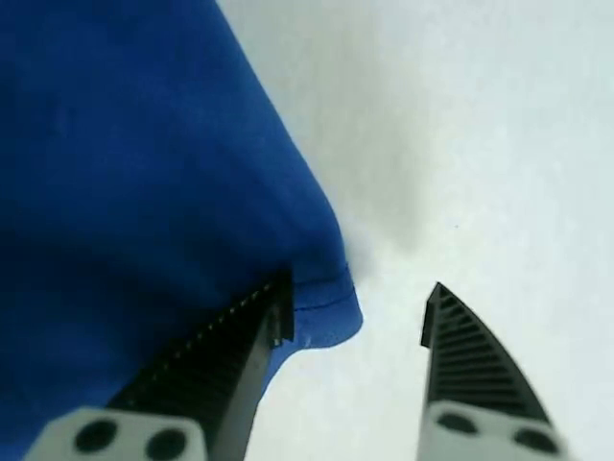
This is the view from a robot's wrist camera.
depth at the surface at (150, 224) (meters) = 0.119
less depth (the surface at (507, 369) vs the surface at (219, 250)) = surface at (507, 369)
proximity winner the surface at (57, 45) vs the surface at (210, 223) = surface at (57, 45)
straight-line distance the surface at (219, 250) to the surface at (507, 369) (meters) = 0.080
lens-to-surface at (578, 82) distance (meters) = 0.145
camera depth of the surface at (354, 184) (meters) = 0.131
